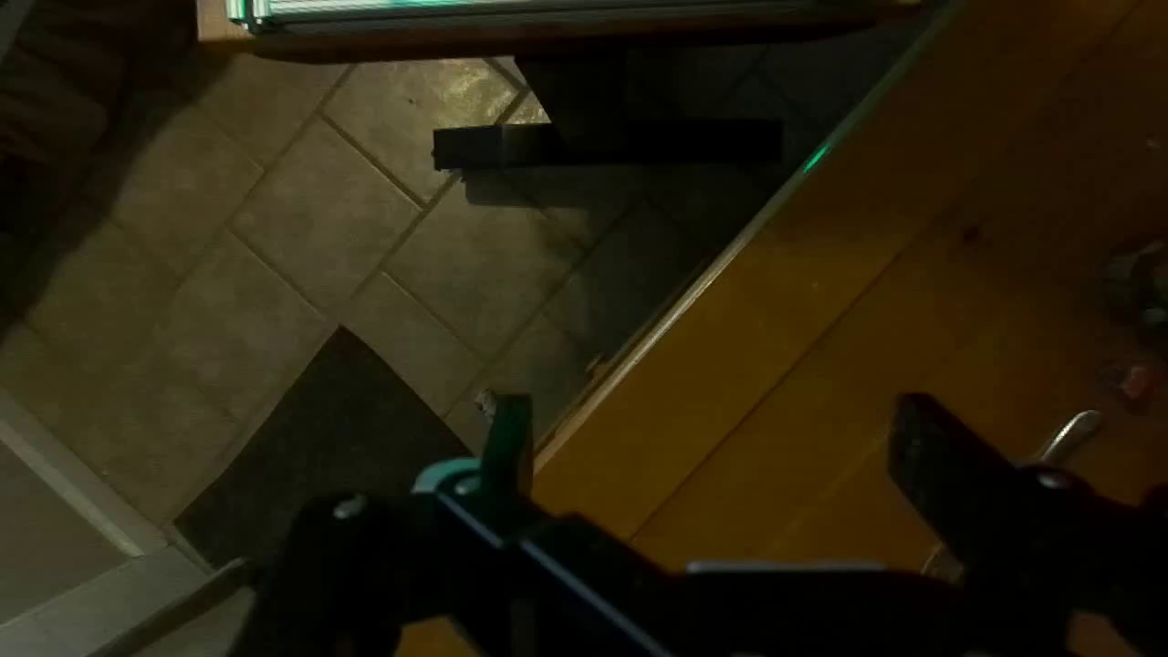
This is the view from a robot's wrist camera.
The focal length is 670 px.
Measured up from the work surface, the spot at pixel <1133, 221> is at 0.0 centimetres.
